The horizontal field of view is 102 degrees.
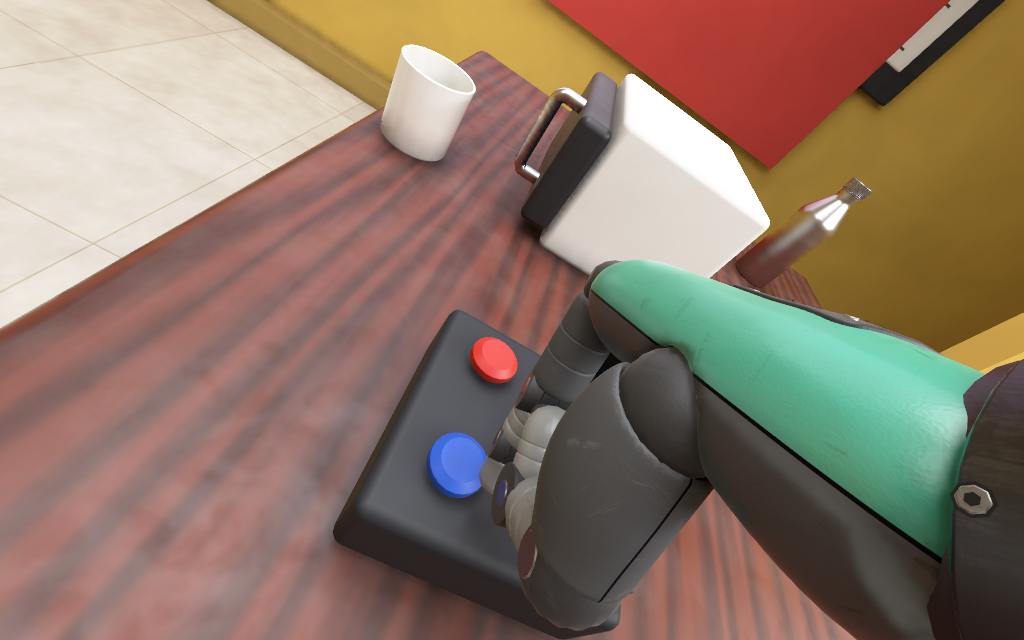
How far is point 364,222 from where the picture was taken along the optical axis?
1.332 feet

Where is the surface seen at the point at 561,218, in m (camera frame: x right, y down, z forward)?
(0.059, -0.122, 0.504)

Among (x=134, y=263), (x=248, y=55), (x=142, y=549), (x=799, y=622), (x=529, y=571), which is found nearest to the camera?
(x=529, y=571)

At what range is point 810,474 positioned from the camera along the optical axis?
63mm

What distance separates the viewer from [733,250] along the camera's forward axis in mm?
483

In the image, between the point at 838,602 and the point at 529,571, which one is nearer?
the point at 838,602

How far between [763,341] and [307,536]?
0.248m

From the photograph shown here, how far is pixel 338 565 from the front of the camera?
0.230 m

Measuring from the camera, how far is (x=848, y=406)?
6.3 centimetres

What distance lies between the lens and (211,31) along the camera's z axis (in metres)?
1.822

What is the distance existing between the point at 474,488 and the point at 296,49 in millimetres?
2471

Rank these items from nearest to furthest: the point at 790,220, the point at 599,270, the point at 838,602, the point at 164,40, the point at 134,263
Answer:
the point at 838,602 < the point at 599,270 < the point at 134,263 < the point at 790,220 < the point at 164,40

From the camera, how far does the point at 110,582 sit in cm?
18.5

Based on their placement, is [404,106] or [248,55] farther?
[248,55]

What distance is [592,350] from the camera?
16.4cm

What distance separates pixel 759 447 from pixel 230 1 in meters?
2.731

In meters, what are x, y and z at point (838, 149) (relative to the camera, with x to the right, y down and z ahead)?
(1.447, -0.756, 1.866)

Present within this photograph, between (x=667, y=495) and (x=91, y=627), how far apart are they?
0.795 ft

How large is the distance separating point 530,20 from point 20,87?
5.632 feet

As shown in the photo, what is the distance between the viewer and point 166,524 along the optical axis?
8.10 inches

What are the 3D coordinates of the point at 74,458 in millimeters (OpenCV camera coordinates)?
(-212, 67, 204)

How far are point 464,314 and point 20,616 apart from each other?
247mm

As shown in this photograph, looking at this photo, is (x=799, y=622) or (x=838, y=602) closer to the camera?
(x=838, y=602)
